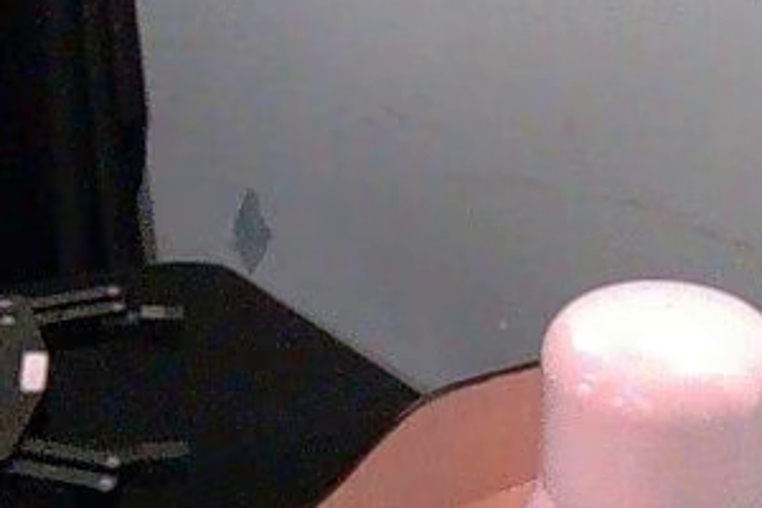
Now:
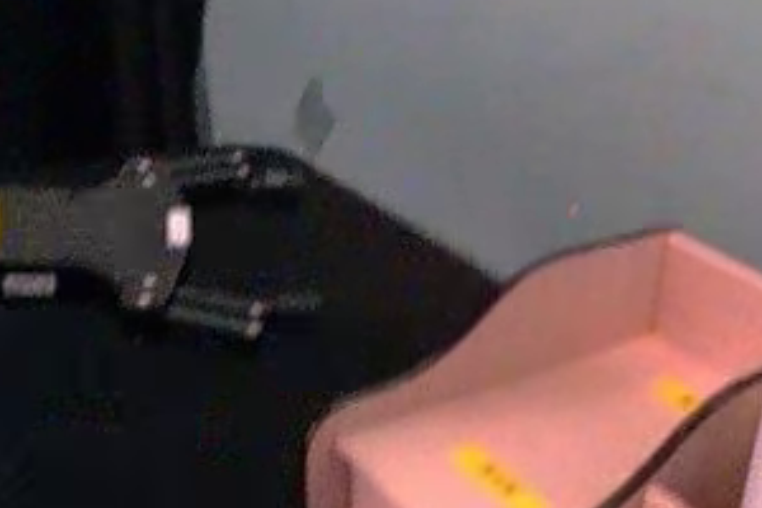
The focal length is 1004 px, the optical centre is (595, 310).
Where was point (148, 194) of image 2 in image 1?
[5, 335]
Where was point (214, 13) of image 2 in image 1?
[155, 130]
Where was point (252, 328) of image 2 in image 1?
[105, 482]
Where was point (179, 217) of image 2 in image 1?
[35, 360]
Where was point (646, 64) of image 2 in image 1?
[565, 176]
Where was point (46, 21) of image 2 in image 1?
out of view
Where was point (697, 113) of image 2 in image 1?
[617, 225]
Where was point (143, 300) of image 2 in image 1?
out of view
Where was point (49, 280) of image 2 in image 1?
out of view
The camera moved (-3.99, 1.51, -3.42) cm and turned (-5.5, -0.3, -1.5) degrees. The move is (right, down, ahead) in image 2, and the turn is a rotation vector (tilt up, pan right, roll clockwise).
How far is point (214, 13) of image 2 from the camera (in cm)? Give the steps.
In image 1: (155, 130)
Lens distortion: small
Corrected for the turn = (155, 130) rotated by (5.5, 0.3, 1.5) degrees = (158, 17)
Disparity in x = 158 - 214 = -56 px
Pixels from centre = 158 - 595 = -437 px
Depth = (focal length * move right - pixels from centre * move ahead) / disparity = (1004 * (-3.99) - (-437) * (-3.42)) / (-56) = (-4005.96 - 1494.54) / (-56) = -5500.5 / (-56) = 98.2 cm
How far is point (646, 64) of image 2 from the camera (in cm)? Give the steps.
In image 1: (565, 176)
Lens distortion: small
Corrected for the turn = (565, 176) rotated by (5.5, 0.3, 1.5) degrees = (575, 76)
Disparity in x = 575 - 646 = -71 px
Pixels from centre = 575 - 595 = -20 px
Depth = (focal length * move right - pixels from centre * move ahead) / disparity = (1004 * (-3.99) - (-20) * (-3.42)) / (-71) = (-4005.96 - 68.4) / (-71) = -4074.36 / (-71) = 57.4 cm
